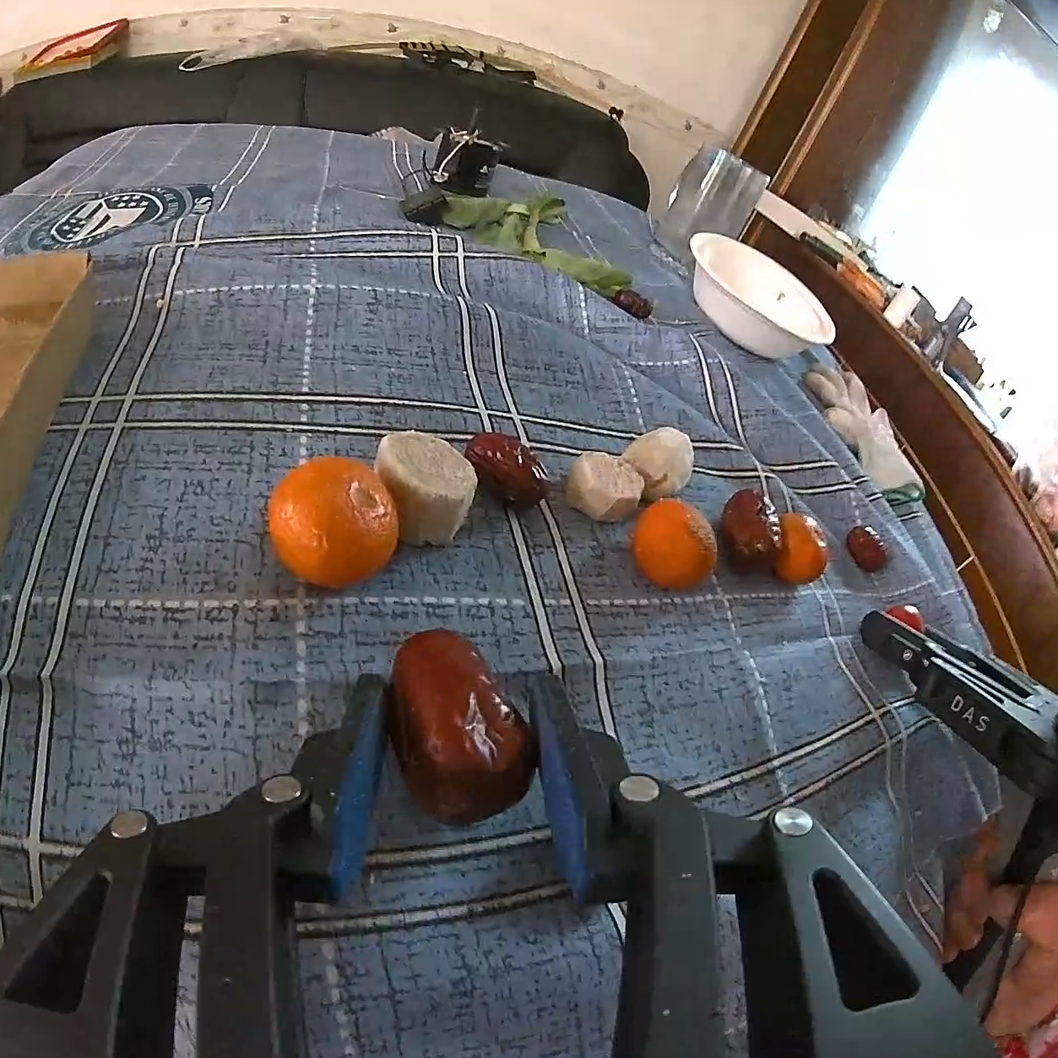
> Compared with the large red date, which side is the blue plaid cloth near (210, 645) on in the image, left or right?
left
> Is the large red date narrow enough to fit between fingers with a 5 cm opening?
yes
